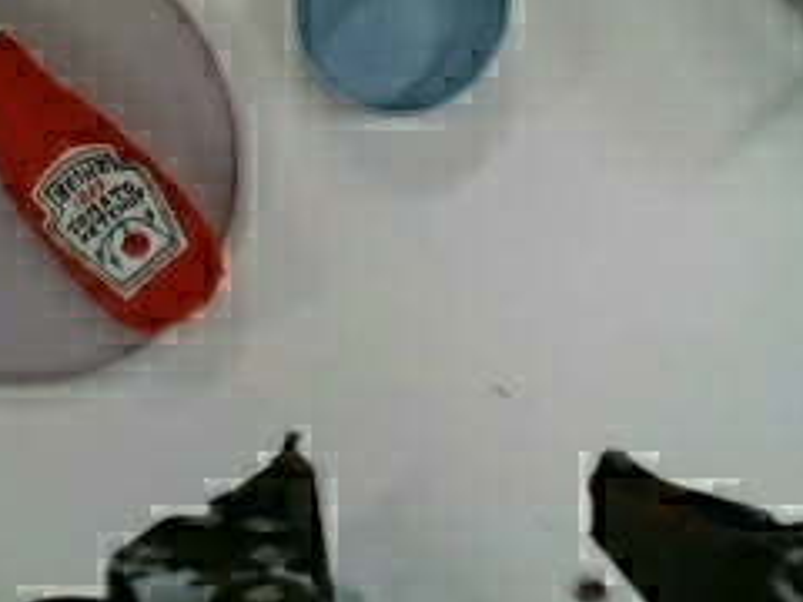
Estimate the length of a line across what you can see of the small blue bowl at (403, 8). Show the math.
Physical size ≈ 11.0 cm
Edges: (296, 15), (506, 15)
Size in pixels = 506 − 296 = 210 px
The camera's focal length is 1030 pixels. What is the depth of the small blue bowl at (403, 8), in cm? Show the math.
Distance = focal length × physical size ÷ size in pixels = 1030 × 11.0 ÷ 210 = 54.0 cm
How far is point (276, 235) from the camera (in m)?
0.562
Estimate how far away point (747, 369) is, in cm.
56.3
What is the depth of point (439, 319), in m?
0.566
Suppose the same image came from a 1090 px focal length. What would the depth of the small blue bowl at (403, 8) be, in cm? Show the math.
Distance = focal length × physical size ÷ size in pixels = 1090 × 11.0 ÷ 210 = 57.1 cm
